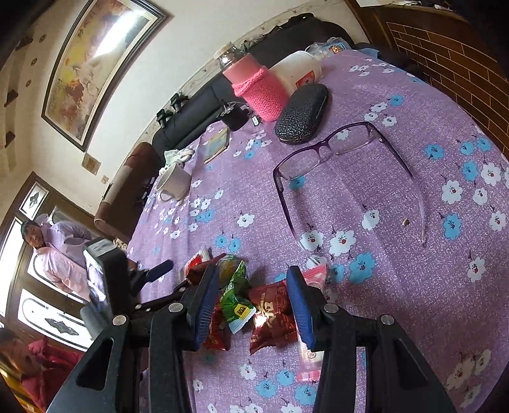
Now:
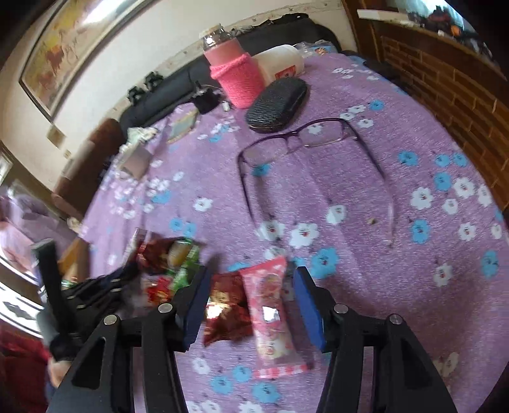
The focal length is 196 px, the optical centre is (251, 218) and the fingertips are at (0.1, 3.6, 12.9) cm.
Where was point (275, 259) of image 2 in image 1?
[316, 268]
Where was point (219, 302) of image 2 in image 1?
[265, 311]
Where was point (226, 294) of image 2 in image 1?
[271, 304]
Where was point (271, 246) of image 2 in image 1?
[312, 255]
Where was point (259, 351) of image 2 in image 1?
[302, 355]
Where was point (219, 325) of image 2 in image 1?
[265, 333]
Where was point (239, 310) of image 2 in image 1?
[284, 318]
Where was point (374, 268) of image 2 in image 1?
[408, 269]
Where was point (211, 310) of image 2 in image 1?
[258, 319]
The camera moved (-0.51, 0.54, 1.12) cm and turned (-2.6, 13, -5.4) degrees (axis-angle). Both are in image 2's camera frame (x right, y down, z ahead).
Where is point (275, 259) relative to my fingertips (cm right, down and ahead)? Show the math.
Match in image 1: (316, 268)
Lens distortion: too large to triangulate
Estimated depth ≈ 15.8 cm
Right of the camera = (x - centre x) · depth / focal length = (275 - 251) · 15.8 / 196 = 1.9 cm
Down from the camera = (y - centre y) · depth / focal length = (259 - 218) · 15.8 / 196 = 3.3 cm
Offset = (right, down, depth) - fingertips = (1.9, 3.3, 15.8) - (0.1, 3.6, 12.9) = (1.8, -0.3, 2.9) cm
Is that point where the fingertips would close? no
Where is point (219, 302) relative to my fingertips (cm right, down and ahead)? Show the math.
Match in image 1: (265, 311)
Lens distortion: small
Without the rotation = (265, 311) rotated by (2.6, -13, 5.4) degrees = (212, 300)
Parallax in x = 212 - 219 = -7 px, too small to triangulate
Estimated depth ≈ 14.1 cm
Right of the camera ≈ -2.5 cm
Down from the camera ≈ 6.5 cm
Offset = (right, down, depth) - fingertips = (-2.5, 6.5, 14.1) - (0.1, 3.6, 12.9) = (-2.6, 2.9, 1.2) cm
Is that point where the fingertips would close? no
